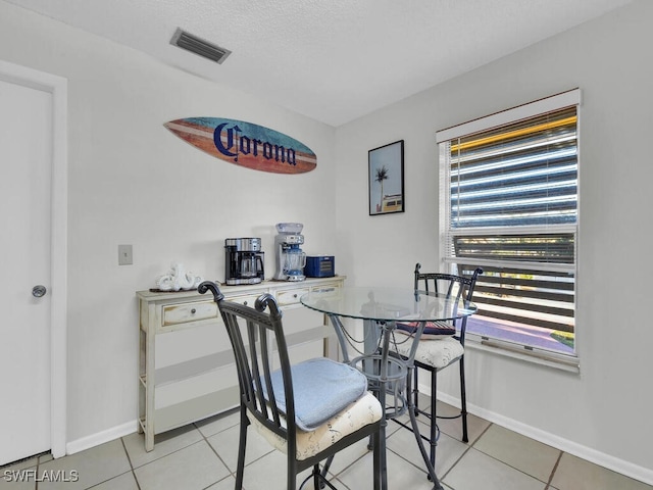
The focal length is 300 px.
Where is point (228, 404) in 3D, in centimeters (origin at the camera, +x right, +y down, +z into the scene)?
(-73, 118, 224)

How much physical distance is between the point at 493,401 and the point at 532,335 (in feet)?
1.85

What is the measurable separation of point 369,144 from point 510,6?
1526mm

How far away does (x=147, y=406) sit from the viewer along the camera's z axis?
1.90 m

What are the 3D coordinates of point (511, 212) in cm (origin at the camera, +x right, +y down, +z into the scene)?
(129, -22, 212)

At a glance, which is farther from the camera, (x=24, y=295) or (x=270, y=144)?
(x=270, y=144)

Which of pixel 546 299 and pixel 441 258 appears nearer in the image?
pixel 546 299

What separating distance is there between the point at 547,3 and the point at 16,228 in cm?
326

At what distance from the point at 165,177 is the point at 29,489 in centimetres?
193

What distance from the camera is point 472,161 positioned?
7.66ft

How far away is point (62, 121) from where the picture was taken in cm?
185

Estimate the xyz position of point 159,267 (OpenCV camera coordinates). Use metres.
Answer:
(-1.21, 0.17, 2.21)

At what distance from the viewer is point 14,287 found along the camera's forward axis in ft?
5.81

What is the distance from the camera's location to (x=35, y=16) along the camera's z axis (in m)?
1.76

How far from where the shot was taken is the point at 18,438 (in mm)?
1776

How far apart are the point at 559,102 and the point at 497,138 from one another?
1.30 ft

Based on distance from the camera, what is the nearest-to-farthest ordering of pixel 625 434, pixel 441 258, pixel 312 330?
pixel 625 434
pixel 441 258
pixel 312 330

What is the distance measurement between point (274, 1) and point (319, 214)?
1935 millimetres

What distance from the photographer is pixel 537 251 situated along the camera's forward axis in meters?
2.02

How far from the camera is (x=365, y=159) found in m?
3.11

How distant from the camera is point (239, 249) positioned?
8.00 ft

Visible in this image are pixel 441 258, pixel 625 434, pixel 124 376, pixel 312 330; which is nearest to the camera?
pixel 625 434

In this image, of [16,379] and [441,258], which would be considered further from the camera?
[441,258]
